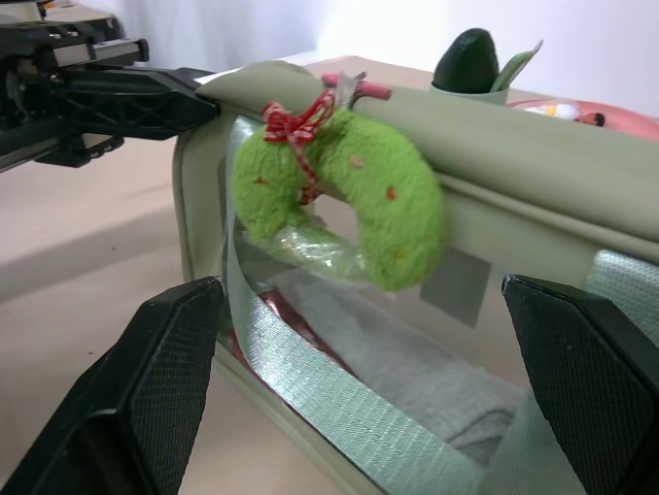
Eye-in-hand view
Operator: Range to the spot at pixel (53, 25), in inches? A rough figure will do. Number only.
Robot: 7
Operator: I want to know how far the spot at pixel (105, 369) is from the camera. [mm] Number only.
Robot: 63
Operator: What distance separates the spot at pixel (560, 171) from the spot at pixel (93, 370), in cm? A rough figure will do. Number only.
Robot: 11
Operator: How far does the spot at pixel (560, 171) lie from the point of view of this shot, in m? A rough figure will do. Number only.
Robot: 0.10
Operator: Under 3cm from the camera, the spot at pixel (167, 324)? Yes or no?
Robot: No
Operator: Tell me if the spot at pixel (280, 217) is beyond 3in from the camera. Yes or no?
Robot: Yes
